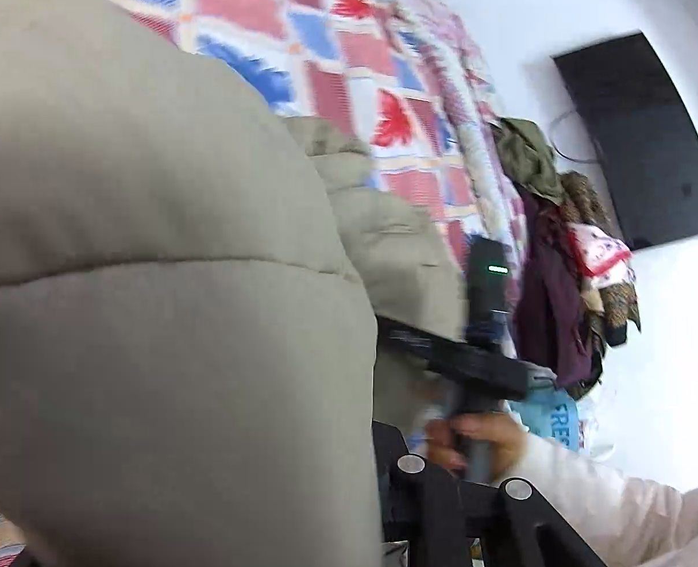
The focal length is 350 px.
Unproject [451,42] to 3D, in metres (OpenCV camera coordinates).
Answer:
(0.346, -0.761, 0.901)

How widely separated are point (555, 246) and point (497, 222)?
6.55 inches

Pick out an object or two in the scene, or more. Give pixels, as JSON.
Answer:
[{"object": "dark wall-mounted screen", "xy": [644, 142]}, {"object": "pale sleeve", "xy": [650, 533]}, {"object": "jacket", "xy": [122, 303]}]

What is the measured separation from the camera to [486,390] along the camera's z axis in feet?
0.78

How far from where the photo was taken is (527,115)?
110.4cm

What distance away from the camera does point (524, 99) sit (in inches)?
43.13

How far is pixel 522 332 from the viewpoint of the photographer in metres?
0.77

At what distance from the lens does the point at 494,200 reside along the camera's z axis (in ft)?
2.67

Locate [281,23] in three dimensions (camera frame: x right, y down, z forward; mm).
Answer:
(-88, -398, 427)

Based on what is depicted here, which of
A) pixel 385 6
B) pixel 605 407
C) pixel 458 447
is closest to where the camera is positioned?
pixel 458 447

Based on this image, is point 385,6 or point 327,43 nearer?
point 327,43

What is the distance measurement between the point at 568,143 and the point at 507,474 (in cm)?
124.0

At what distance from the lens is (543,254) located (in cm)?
77.7

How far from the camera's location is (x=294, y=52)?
43.8 cm

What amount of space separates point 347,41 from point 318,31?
0.08 m

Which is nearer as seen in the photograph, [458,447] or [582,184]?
[458,447]

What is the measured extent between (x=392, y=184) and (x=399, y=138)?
105mm

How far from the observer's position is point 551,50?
3.143 feet
